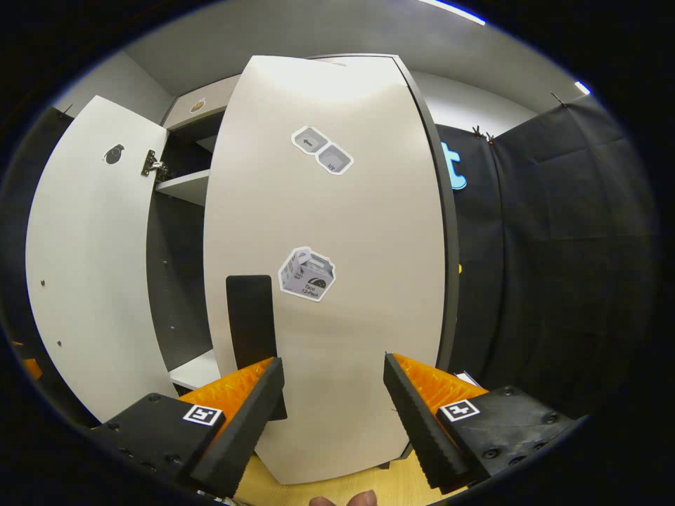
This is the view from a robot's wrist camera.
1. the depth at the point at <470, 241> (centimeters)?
Around 87.6 cm.
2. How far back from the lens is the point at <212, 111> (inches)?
I'd estimate 12.0 in.
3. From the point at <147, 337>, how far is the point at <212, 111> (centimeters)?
approx 50.9 cm
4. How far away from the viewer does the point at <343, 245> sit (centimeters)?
Roughly 25.7 cm from the viewpoint.
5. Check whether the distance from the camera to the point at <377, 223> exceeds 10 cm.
Yes.
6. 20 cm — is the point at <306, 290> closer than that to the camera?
No.
